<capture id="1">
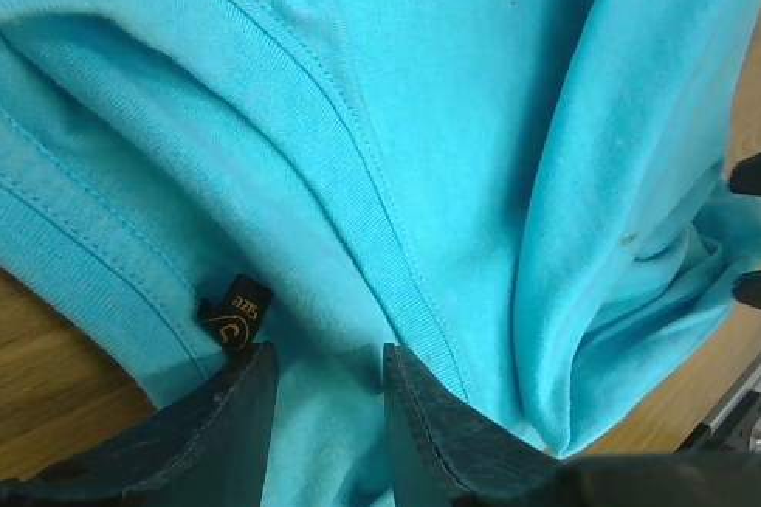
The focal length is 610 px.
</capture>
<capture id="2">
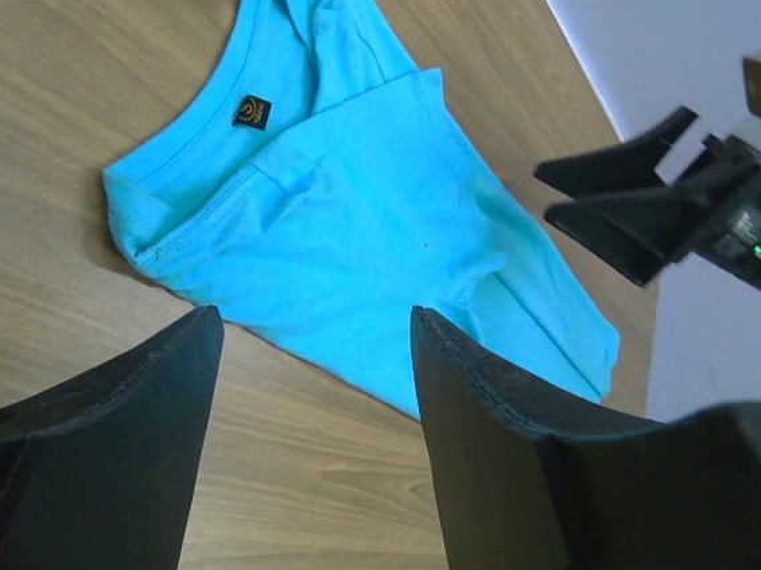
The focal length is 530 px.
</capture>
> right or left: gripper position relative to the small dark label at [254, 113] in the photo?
Right
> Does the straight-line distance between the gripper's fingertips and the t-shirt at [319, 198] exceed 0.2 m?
No
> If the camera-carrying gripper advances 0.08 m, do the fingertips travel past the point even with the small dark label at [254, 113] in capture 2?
No
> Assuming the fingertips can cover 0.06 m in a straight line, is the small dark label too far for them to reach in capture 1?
No
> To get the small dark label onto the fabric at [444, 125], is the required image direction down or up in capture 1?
Up
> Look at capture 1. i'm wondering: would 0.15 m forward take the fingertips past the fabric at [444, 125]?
Yes
